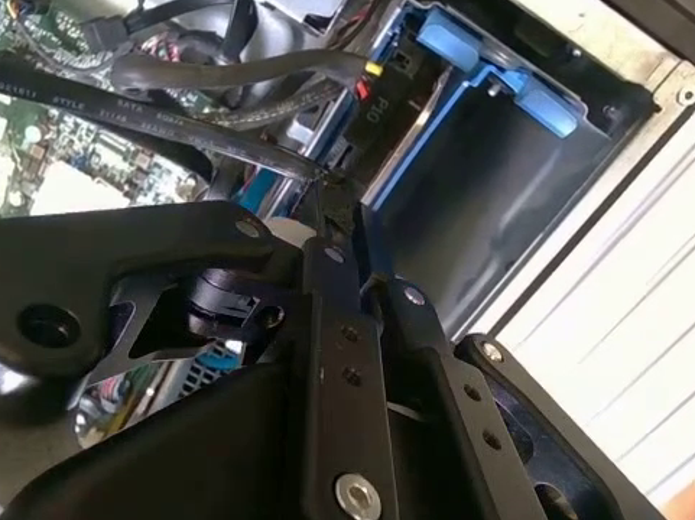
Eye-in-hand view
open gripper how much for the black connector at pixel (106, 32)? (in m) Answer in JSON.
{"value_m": 0.019}
